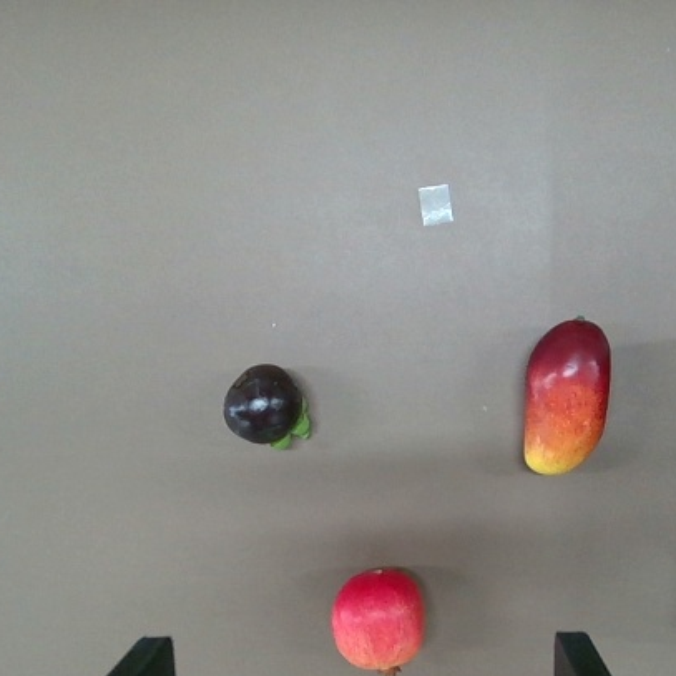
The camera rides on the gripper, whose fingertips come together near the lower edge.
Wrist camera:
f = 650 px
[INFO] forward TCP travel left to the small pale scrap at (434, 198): 362 mm.
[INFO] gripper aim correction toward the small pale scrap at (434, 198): 30 mm right / 195 mm up.
